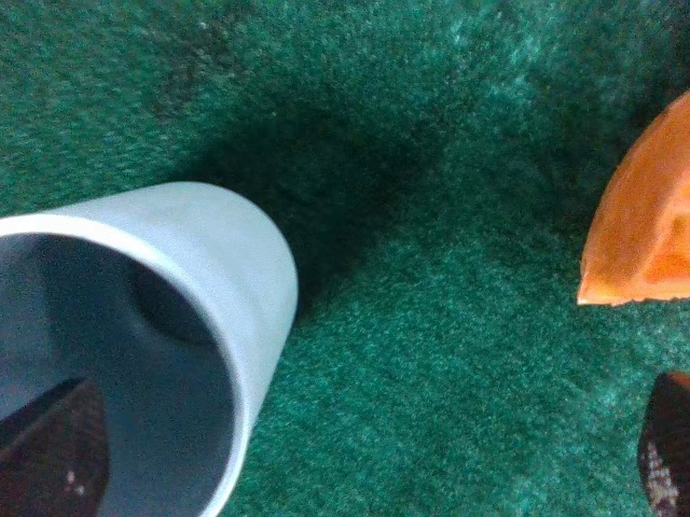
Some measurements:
Prompt: Could you tell me how far apart the spot at pixel (571,59) and the plain pale blue plastic cup at pixel (232,260) really are?
Response: Straight-line distance, the spot at pixel (571,59) to the plain pale blue plastic cup at pixel (232,260): 0.133 m.

Prompt: Depth of the spot at pixel (652,108) from the viewer?
Response: The z-distance from the camera to the spot at pixel (652,108) is 0.211 m.

Prompt: What's the camera depth reading for the orange waffle at pixel (647,226)?
Response: The orange waffle at pixel (647,226) has a depth from the camera of 0.186 m.

Prompt: Work out how far the plain pale blue plastic cup at pixel (232,260) is from the camera's viewpoint.
Response: The camera sees the plain pale blue plastic cup at pixel (232,260) at a depth of 0.144 m.

Prompt: The spot at pixel (574,442) farther than the spot at pixel (621,217) by?
Response: The offset in depth of the spot at pixel (574,442) relative to the spot at pixel (621,217) is 0.039 m.

Prompt: Report the depth value at the spot at pixel (177,352).
Response: The distance from the camera to the spot at pixel (177,352) is 0.226 m.

Prompt: How far back from the lens is the spot at pixel (430,111)?
Response: The range from the camera to the spot at pixel (430,111) is 0.214 m.

